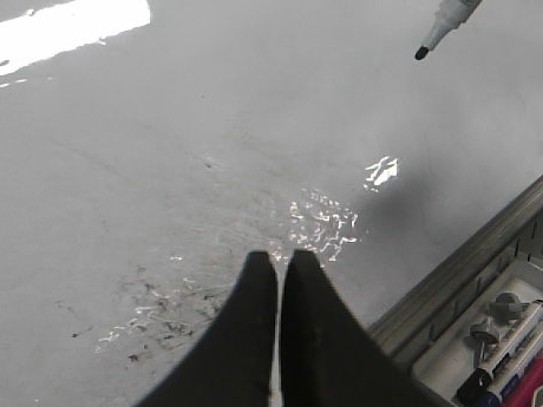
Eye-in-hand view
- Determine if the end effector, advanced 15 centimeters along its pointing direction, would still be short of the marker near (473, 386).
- yes
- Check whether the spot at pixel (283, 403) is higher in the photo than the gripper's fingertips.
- no
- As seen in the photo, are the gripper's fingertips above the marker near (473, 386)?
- yes
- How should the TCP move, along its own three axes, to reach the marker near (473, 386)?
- 16.3 centimeters right, 29.3 centimeters down and 27.4 centimeters forward
